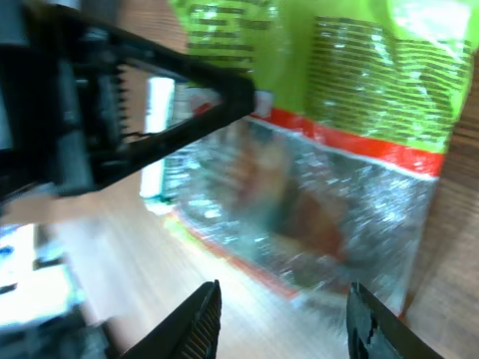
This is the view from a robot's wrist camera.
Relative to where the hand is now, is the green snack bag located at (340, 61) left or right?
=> Right.
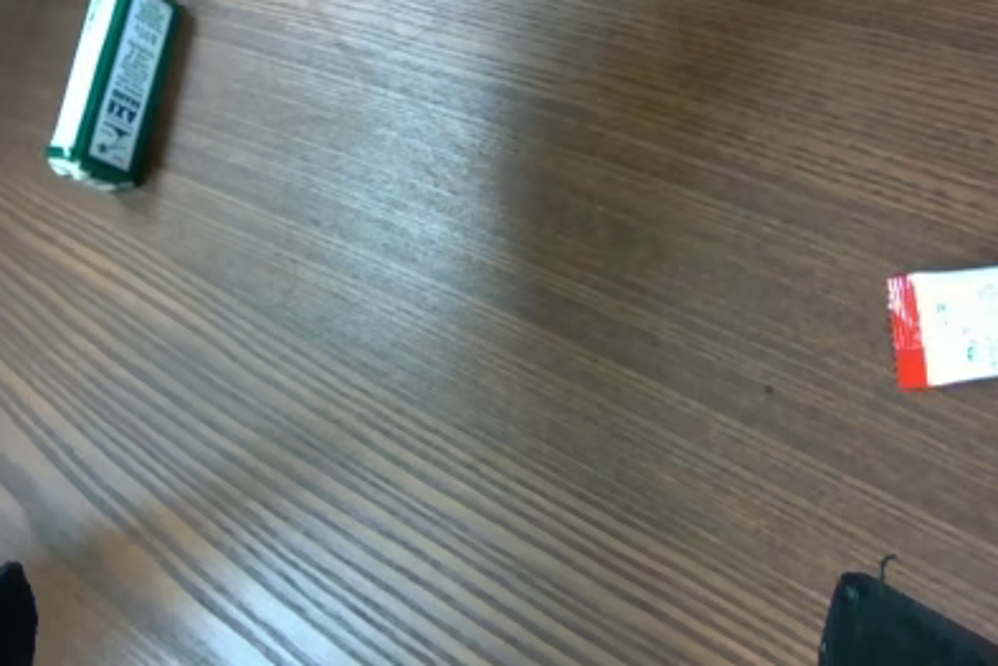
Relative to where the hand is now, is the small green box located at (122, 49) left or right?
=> Left.
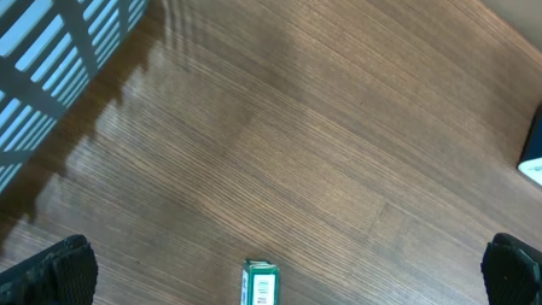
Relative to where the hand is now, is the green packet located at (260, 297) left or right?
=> Left.
